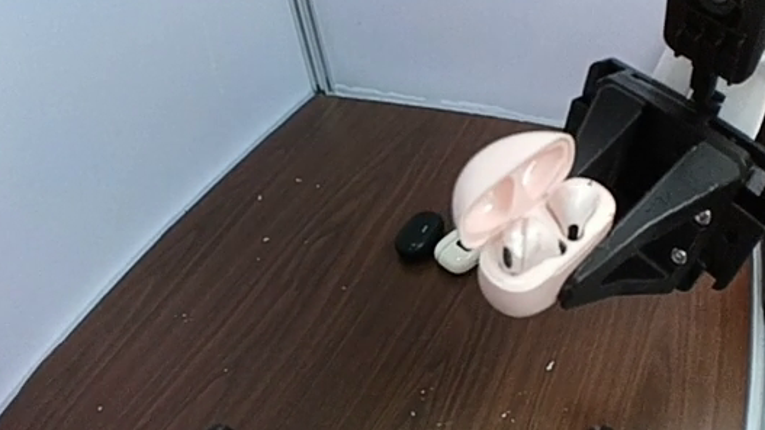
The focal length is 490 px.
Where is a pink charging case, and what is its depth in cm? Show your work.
Position in the image: (514, 185)
Edges: (482, 151), (568, 273)
Size in the image = √((568 − 482)² + (273 − 151)²) = 149 px
Physical size ≈ 4.3 cm
Depth = focal length × physical size / size in the image = 490 × 4.3 / 149 = 14.1 cm
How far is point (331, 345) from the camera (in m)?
0.449
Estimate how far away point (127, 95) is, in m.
0.550
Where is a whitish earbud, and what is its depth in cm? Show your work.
Position in the image: (533, 240)
Edges: (518, 221), (537, 263)
Size in the image = √((537 − 518)² + (263 − 221)²) = 46 px
Physical size ≈ 1.3 cm
Depth = focal length × physical size / size in the image = 490 × 1.3 / 46 = 13.8 cm
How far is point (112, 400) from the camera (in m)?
0.420
